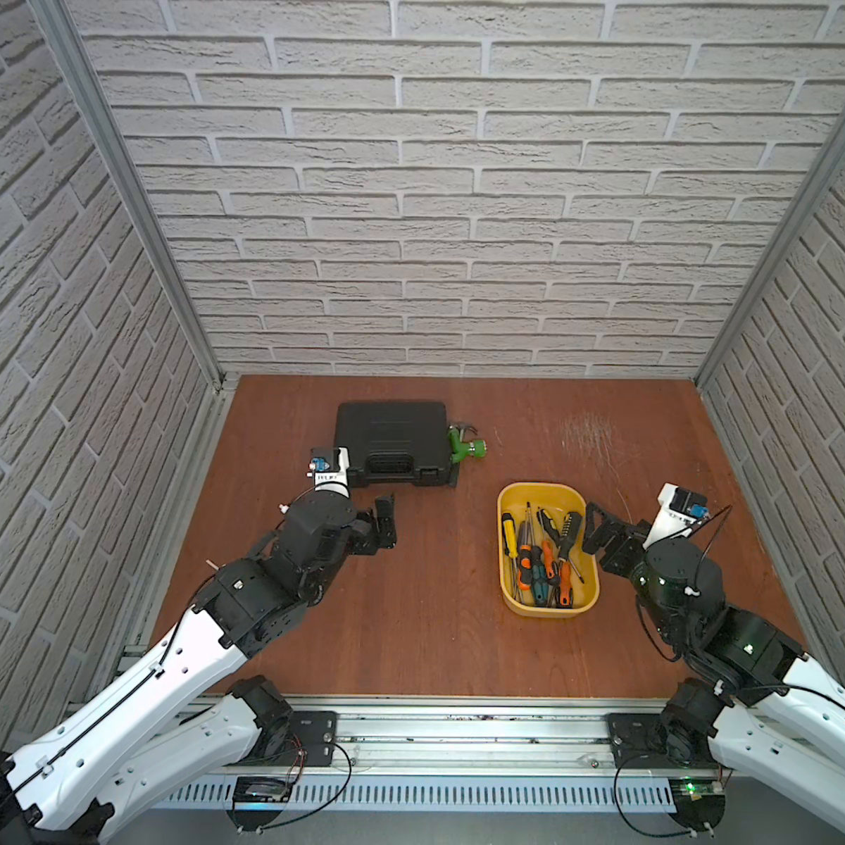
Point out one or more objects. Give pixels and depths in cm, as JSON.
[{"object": "green plastic nozzle tool", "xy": [460, 450], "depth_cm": 106.6}]
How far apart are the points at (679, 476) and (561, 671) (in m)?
0.49
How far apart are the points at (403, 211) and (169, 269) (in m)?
0.48
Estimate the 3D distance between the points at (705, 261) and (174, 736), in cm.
117.4
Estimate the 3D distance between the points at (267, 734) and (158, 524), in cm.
55.0
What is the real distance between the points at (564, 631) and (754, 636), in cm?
37.0
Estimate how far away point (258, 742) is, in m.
0.64
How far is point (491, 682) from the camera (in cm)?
81.3
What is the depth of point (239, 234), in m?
0.98
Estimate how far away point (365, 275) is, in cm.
105.9
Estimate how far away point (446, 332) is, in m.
1.17
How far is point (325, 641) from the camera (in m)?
0.85
